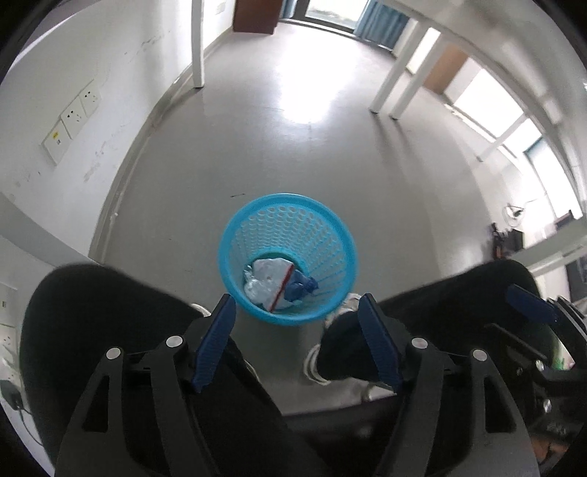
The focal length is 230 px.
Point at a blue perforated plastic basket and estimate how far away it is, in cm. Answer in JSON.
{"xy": [292, 227], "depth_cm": 56.8}
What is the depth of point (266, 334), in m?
0.592
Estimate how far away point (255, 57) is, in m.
1.197
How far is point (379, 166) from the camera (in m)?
0.950
